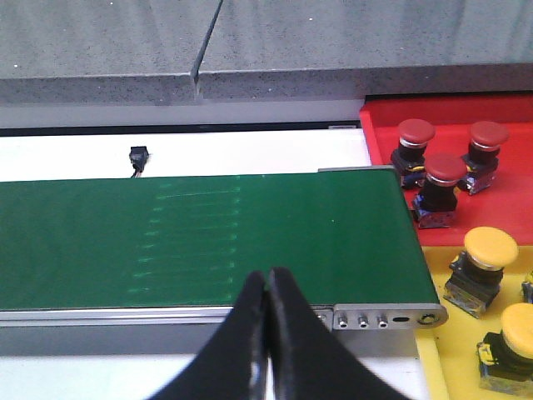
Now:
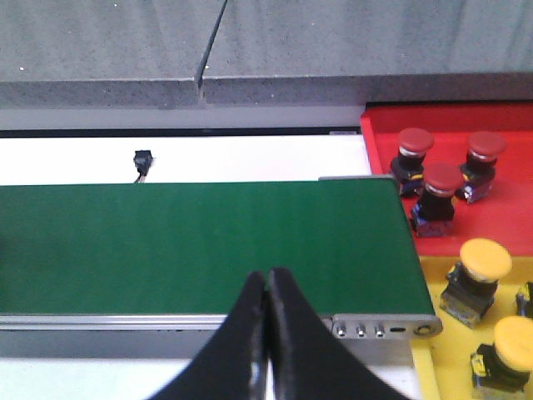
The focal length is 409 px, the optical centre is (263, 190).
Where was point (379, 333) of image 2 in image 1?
[382, 323]
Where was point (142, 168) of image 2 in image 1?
[138, 164]
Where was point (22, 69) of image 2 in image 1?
[15, 66]
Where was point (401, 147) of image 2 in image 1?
[402, 139]
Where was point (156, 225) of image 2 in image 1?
[153, 218]
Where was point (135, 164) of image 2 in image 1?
[130, 160]
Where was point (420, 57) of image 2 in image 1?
[418, 48]
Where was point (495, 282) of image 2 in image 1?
[500, 269]
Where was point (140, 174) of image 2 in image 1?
[136, 170]
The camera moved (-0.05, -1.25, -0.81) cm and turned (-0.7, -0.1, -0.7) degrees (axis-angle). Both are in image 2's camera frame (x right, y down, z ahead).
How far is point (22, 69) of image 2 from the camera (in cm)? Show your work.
Match in image 1: (15, 66)
Lens distortion: small
With the camera's turn undone = (15, 66) rotated by (0.7, 0.1, 0.7) degrees = (17, 58)
Parallax in y = 58 - 69 = -11 px
Pixels from centre = 58 - 190 = -132 px
Depth = (focal length · move down - pixels from centre · move ahead) / parallax = (409 · (-1.25) - (-132) · (-0.81)) / (-11) = (-511.25 - 106.92) / (-11) = -618.17 / (-11) = 56.2 cm
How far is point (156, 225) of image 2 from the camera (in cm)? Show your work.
Match in image 1: (153, 218)
Lens distortion: small
With the camera's turn undone = (153, 218) rotated by (0.7, 0.1, 0.7) degrees = (154, 212)
Parallax in y = 212 - 225 = -13 px
Pixels from centre = 212 - 190 = 22 px
Depth = (focal length · move down - pixels from centre · move ahead) / parallax = (409 · (-1.25) - 22 · (-0.81)) / (-13) = (-511.25 - (-17.82)) / (-13) = -493.43 / (-13) = 38.0 cm
